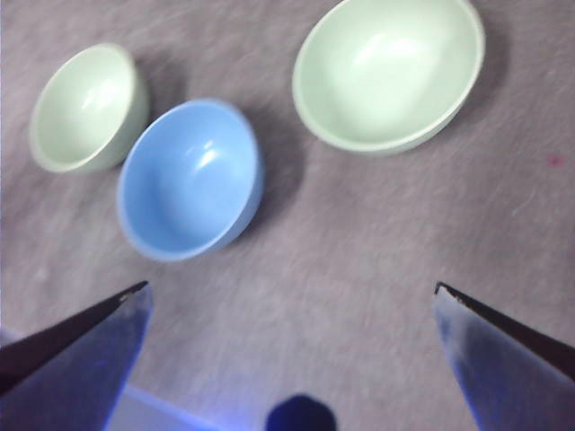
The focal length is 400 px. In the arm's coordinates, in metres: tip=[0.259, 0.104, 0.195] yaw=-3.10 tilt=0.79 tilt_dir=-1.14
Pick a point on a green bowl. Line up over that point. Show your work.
Green bowl: at (386, 71)
Going straight down, the gripper lands at: (383, 331)
Gap right in the image: about 0.020 m
Gap up in the image: about 0.214 m
Image right, in the arm's axes = (cos(yaw), sin(yaw)) = (cos(-3.10), sin(-3.10)) = (-0.999, -0.042)
Image up, in the arm's axes = (-sin(yaw), cos(yaw)) = (0.042, -0.999)
Move = gap right * image right + gap up * image up = 0.020 * (-0.999, -0.042) + 0.214 * (0.042, -0.999) = (-0.011, -0.215) m
Target = tip + move = (0.259, 0.104) + (-0.011, -0.215) = (0.248, -0.111) m
Distance to move = sqrt((-0.011)^2 + (-0.215)^2) = 0.215 m
Already lined up (within 0.02 m)? 0.215 >= 0.02, so no
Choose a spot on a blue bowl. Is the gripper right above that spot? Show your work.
Blue bowl: at (190, 189)
Going straight down, the gripper lands at: (383, 331)
Gap right in the image: about -0.175 m
Gap up in the image: about 0.135 m
Image right, in the arm's axes = (cos(yaw), sin(yaw)) = (cos(-3.10), sin(-3.10)) = (-0.999, -0.042)
Image up, in the arm's axes = (-sin(yaw), cos(yaw)) = (0.042, -0.999)
Move = gap right * image right + gap up * image up = -0.175 * (-0.999, -0.042) + 0.135 * (0.042, -0.999) = (0.180, -0.128) m
Target = tip + move = (0.259, 0.104) + (0.180, -0.128) = (0.439, -0.024) m
Distance to move = sqrt(0.180^2 + (-0.128)^2) = 0.221 m
Lined up (within 0.02 m)? 0.221 >= 0.02, so no
